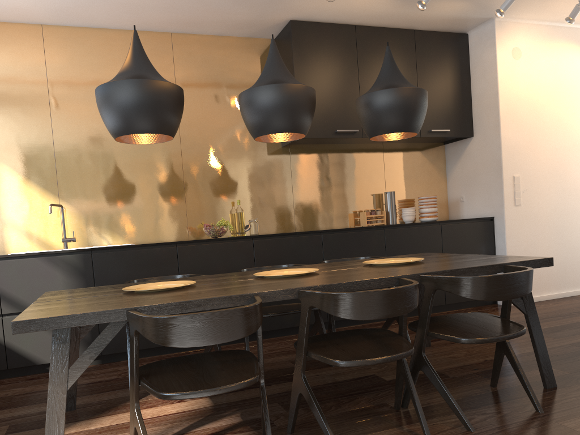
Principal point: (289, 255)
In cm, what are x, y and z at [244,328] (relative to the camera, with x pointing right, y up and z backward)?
(-16, -26, -176)

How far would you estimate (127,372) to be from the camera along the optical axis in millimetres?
3512

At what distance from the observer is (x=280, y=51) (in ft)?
15.7

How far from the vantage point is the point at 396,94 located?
2.69 m

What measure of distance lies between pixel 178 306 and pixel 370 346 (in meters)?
0.83

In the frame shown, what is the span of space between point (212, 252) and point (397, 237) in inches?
68.6

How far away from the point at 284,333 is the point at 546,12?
3915 mm

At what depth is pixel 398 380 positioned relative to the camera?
7.86ft

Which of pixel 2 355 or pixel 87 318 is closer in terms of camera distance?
pixel 87 318

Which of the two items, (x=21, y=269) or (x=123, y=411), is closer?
(x=123, y=411)

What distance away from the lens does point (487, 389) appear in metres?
2.66

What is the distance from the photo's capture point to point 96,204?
14.4 ft

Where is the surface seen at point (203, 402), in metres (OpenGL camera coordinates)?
(-0.48, -0.82, -2.78)

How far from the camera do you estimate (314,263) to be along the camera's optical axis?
437 cm

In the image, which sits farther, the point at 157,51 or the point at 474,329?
the point at 157,51

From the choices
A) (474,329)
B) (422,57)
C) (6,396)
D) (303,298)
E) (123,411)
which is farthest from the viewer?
(422,57)

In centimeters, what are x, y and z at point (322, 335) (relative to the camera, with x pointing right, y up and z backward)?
(15, -38, -238)

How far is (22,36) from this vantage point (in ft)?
13.7

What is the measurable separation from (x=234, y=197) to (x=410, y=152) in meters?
2.06

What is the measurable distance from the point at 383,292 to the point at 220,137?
3275mm

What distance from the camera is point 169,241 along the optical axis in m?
4.63

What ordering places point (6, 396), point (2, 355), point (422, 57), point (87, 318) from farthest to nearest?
point (422, 57)
point (2, 355)
point (6, 396)
point (87, 318)

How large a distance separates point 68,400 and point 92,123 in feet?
8.43
